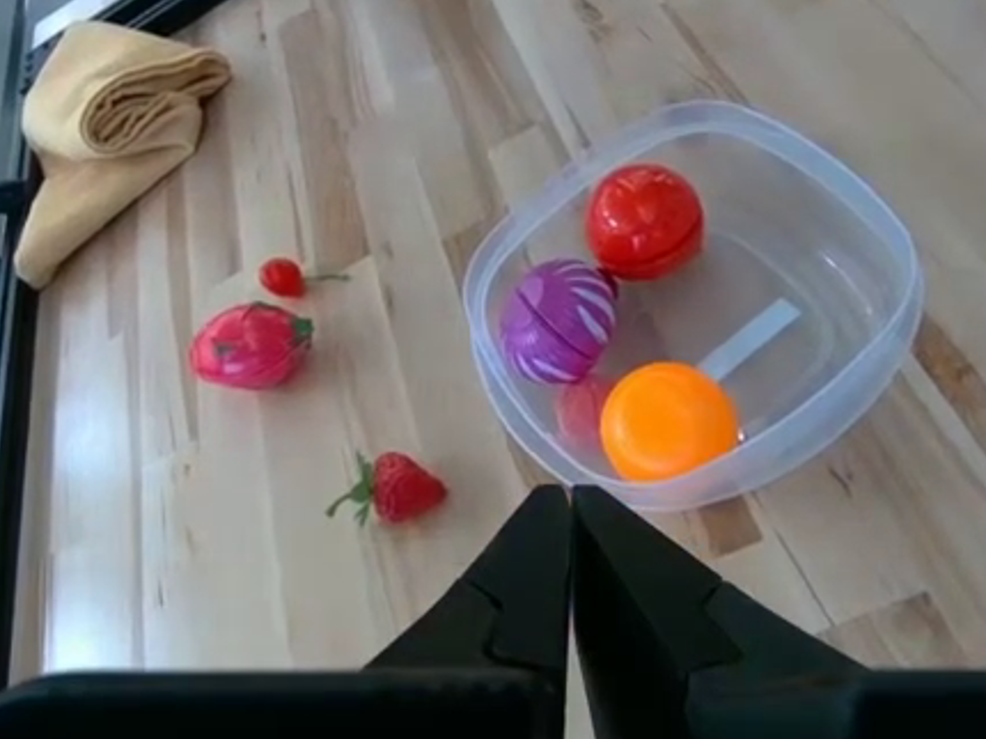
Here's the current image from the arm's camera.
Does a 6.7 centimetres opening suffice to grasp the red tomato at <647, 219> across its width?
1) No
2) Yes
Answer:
2)
